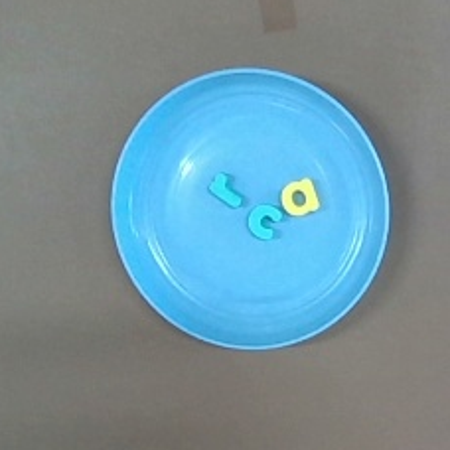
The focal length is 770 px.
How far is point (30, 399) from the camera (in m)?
0.600
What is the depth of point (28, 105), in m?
0.558
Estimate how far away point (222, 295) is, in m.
0.570
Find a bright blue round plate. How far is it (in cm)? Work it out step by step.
Position in the image: (247, 200)
Edges: (250, 70), (250, 348)
Apparent size = 348 - 70 = 278 px
Actual size ≈ 19.7 cm
Distance from the camera = focal length * actual size / apparent size = 770 * 19.7 / 278 = 54.6 cm
